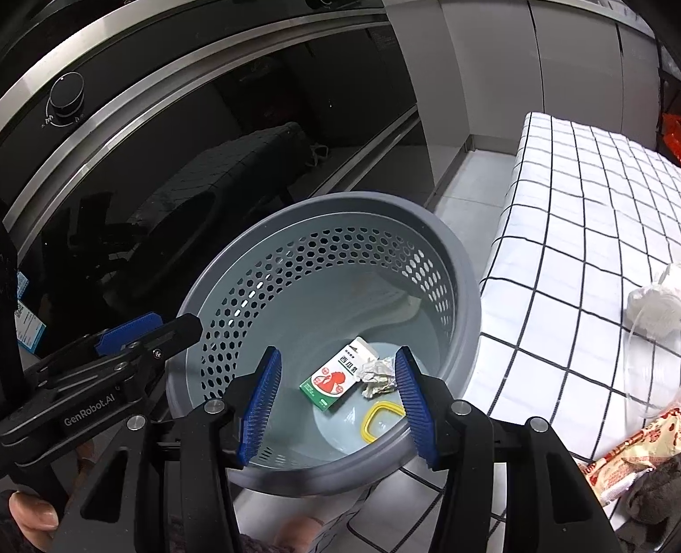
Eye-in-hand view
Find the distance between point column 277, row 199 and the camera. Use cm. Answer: 39.3
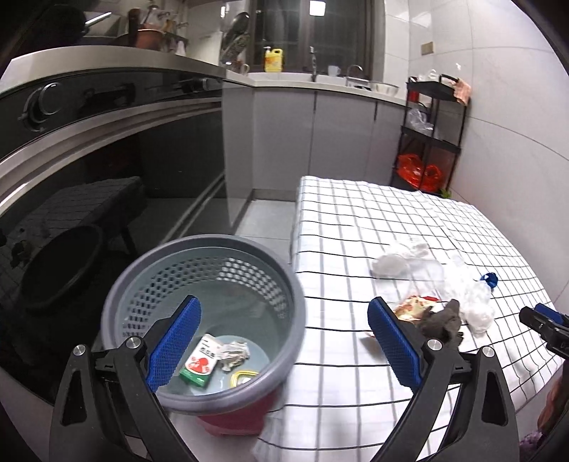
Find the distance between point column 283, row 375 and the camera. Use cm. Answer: 18.1
